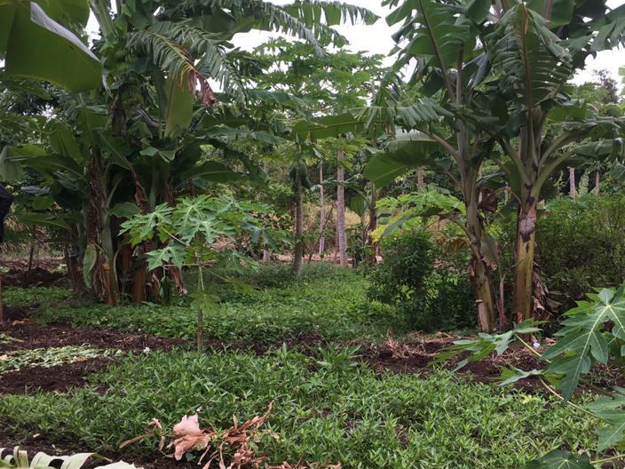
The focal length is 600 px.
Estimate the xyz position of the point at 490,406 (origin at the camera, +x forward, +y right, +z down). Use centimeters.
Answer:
(374, 114, 110)

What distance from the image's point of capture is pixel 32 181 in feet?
38.4

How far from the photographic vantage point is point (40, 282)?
13156 mm

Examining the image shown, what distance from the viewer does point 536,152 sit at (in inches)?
241

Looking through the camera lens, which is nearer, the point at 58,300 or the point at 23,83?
the point at 23,83

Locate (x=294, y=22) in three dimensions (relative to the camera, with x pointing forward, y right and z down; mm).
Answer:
(8533, -249, -2985)

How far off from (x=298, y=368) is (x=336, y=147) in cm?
857

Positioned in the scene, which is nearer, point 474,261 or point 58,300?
point 474,261

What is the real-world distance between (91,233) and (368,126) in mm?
4967

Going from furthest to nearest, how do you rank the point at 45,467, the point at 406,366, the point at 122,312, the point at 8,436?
the point at 122,312
the point at 406,366
the point at 8,436
the point at 45,467

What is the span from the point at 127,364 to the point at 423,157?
393 centimetres

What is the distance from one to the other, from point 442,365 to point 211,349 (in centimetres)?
203

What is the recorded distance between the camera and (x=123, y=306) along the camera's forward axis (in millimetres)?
8170

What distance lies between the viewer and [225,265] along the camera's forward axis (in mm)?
4910

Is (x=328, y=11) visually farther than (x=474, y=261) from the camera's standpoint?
Yes

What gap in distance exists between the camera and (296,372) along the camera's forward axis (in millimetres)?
4319

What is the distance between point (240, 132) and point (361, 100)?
322 centimetres

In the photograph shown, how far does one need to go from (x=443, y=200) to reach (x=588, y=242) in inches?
66.4

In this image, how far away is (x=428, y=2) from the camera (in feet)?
18.9

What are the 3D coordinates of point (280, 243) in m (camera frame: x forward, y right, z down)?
(16.31, -0.87, 0.26)

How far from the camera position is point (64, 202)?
924cm

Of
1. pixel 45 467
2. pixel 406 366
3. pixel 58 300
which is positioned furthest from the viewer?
pixel 58 300

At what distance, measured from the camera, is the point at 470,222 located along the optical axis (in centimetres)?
633
